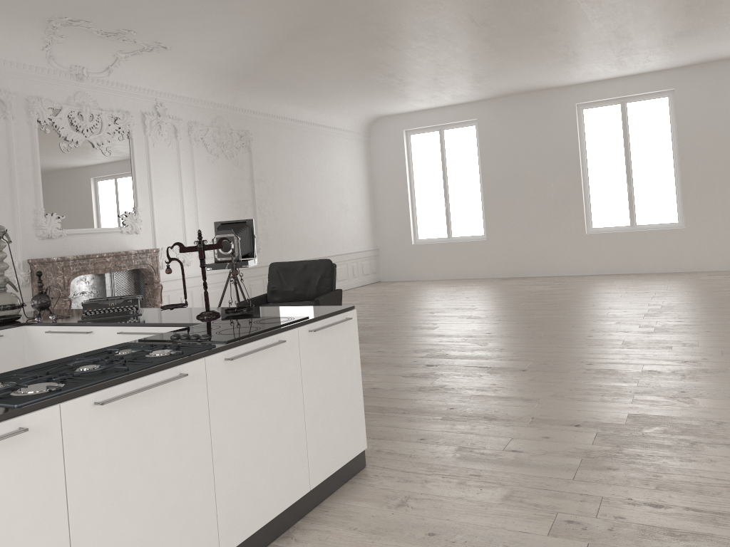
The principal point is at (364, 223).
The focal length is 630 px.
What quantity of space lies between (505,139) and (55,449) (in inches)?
487

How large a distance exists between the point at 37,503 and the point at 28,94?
21.7 feet

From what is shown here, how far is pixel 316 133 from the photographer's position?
41.9ft

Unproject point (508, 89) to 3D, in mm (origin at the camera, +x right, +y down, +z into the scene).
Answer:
(2860, -2665, 12546)

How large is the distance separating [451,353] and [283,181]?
6232 mm

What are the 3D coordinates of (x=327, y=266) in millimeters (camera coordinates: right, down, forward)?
(-447, 522, 7535)

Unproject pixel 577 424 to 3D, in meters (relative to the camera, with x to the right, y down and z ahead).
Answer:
(1.31, 1.24, 3.88)

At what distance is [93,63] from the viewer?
795 centimetres

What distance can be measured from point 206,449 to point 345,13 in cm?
601

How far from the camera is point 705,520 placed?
8.51 ft

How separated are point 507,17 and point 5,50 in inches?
233

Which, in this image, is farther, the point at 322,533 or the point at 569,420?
the point at 569,420

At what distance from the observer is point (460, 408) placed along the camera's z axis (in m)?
4.39

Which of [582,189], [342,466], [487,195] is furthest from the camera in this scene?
[487,195]

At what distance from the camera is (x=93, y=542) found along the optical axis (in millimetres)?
1910

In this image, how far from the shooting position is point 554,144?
1286 centimetres

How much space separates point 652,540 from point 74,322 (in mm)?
3165

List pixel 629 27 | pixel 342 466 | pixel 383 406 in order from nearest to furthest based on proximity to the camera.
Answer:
pixel 342 466
pixel 383 406
pixel 629 27

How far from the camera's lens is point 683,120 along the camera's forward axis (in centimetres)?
1177

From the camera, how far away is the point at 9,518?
1690mm

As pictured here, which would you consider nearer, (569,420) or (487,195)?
(569,420)

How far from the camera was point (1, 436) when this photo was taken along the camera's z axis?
165 cm

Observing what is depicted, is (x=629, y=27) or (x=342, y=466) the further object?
(x=629, y=27)
